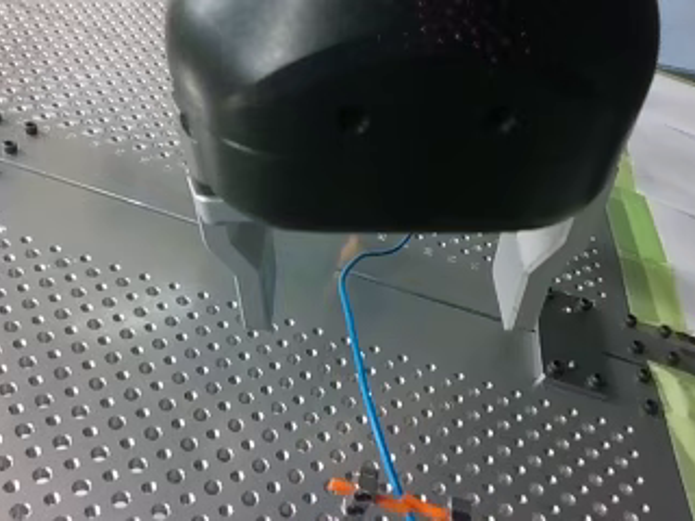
### depth check: point (114, 294) vs point (90, 161), which is farther
Looks like point (90, 161).

### distance camera point (87, 320)
A rough figure will do.
It's 40 cm away.

### Which of point (333, 435) or point (72, 90) is the shorter distance from the camera?
Point (333, 435) is closer.

### What's the straight distance from point (9, 318) over to point (87, 320)? A rough figure will do.
It's about 4 cm.

